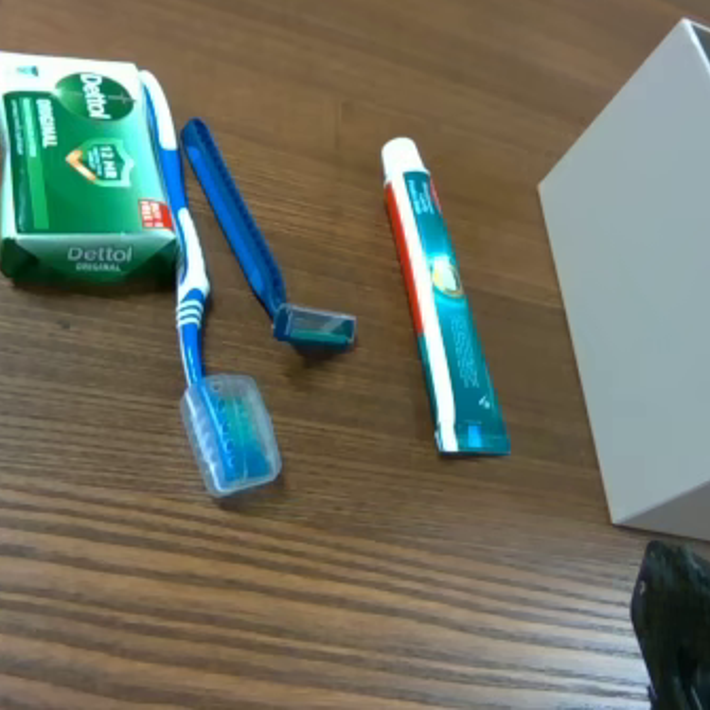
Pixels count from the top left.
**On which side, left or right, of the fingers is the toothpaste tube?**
Right

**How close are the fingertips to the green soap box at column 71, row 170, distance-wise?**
171 mm

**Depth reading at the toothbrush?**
235 mm

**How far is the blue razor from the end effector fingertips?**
179 mm

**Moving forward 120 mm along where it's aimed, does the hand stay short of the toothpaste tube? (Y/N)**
Y

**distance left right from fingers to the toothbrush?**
Left: 38 mm

